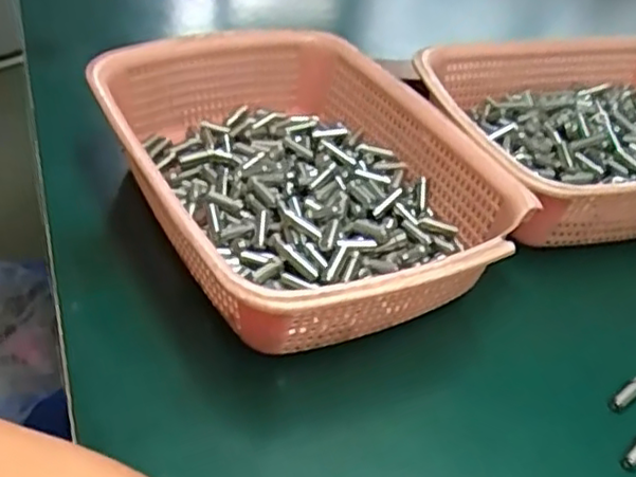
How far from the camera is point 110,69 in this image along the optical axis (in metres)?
0.51

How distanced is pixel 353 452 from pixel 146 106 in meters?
0.32

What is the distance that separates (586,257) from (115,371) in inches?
13.57

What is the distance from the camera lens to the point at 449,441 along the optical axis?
37.7 cm

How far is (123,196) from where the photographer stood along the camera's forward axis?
1.705ft

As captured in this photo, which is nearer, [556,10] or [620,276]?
[620,276]

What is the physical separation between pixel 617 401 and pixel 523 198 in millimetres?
134

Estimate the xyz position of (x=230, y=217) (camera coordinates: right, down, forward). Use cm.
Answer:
(-5.9, -1.4, 47.0)

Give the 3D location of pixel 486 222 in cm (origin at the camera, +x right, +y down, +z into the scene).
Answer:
(11.3, -1.1, 47.5)

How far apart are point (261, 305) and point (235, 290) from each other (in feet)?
0.05

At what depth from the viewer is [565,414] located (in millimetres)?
396

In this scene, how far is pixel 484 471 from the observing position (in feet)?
1.20

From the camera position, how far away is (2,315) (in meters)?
1.10

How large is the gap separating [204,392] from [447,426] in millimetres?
137

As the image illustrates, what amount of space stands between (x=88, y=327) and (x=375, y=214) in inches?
7.89

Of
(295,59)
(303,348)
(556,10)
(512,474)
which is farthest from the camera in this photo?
(556,10)

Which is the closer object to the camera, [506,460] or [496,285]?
[506,460]

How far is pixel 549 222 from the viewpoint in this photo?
0.49 metres

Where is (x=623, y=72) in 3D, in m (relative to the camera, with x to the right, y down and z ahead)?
(0.289, -0.157, 0.675)

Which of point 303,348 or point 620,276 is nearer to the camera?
point 303,348

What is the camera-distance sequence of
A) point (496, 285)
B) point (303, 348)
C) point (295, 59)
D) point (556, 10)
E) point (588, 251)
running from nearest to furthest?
point (303, 348)
point (496, 285)
point (588, 251)
point (295, 59)
point (556, 10)

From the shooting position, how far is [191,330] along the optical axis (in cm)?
42.2

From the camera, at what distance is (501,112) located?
596 mm
